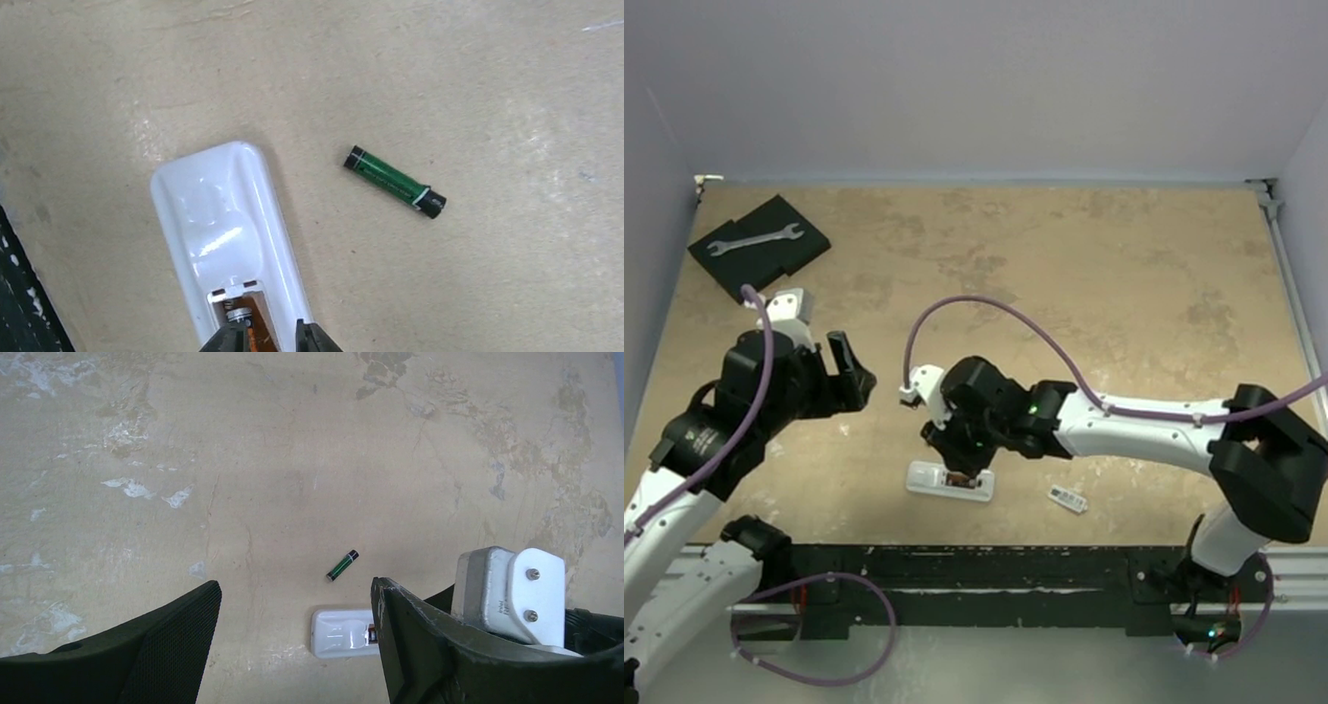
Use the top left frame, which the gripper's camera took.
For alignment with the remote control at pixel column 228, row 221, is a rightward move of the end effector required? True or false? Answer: false
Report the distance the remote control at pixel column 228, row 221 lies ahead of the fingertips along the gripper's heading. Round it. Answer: 4cm
